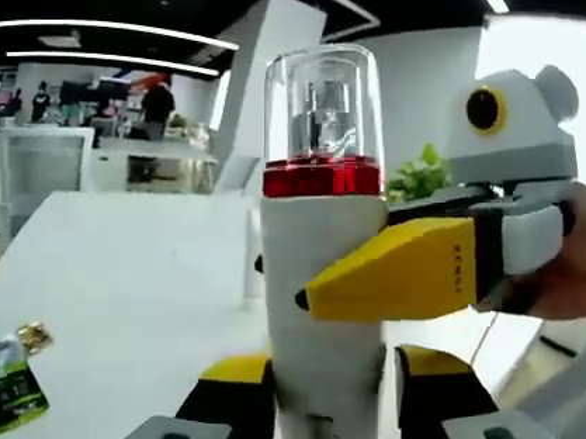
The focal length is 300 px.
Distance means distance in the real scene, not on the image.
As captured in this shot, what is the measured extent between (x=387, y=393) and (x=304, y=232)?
0.370 m

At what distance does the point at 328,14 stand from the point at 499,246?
3.853 metres

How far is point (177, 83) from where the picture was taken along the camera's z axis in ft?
16.649

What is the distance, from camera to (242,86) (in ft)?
9.061

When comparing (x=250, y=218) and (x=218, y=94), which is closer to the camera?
(x=250, y=218)

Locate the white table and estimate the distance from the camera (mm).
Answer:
(121, 283), 479 mm

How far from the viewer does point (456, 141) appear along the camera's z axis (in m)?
0.148

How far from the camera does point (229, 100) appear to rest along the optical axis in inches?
118.71

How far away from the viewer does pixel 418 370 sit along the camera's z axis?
8.2cm

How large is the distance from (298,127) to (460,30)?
125.01 inches

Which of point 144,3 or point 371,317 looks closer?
point 371,317

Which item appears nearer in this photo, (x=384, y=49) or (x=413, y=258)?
(x=413, y=258)

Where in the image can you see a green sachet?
(4, 386)

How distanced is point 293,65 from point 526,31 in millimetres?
2973

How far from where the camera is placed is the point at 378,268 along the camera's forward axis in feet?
0.218

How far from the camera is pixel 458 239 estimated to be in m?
0.068

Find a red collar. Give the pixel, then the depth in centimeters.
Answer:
[322,176], 7.7 centimeters

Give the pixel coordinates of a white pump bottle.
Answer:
(322, 366)

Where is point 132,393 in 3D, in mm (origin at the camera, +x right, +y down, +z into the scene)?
(-196, 199, 269)

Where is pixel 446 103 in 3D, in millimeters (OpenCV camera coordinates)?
(1388, -1085, 2348)

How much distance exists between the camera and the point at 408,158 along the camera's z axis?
2687mm
